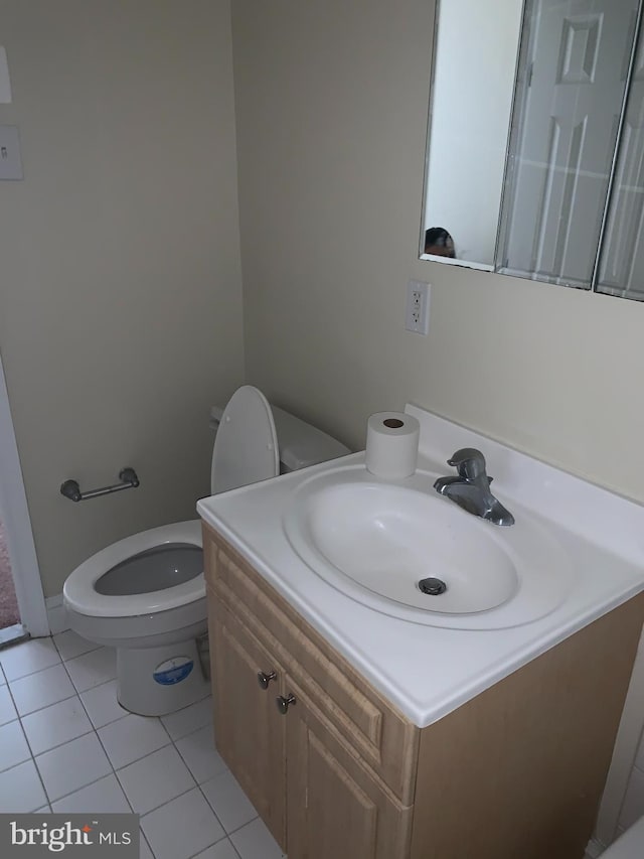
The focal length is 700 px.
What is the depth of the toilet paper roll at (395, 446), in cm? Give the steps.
Opposite edges: (393, 412), (393, 480)
Physical span ≈ 14.4 cm
Span in pixels = 480 − 412 = 68 px
Depth = focal length × physical span ÷ span in pixels = 700 × 14.4 ÷ 68 = 148.2 cm
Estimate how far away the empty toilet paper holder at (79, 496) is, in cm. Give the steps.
Opposite edges: (60, 493), (138, 477)
Physical span ≈ 24.3 cm
Span in pixels = √((138 − 60)² + (493 − 477)²) = 80 px
Depth = focal length × physical span ÷ span in pixels = 700 × 24.3 ÷ 80 = 212.6 cm
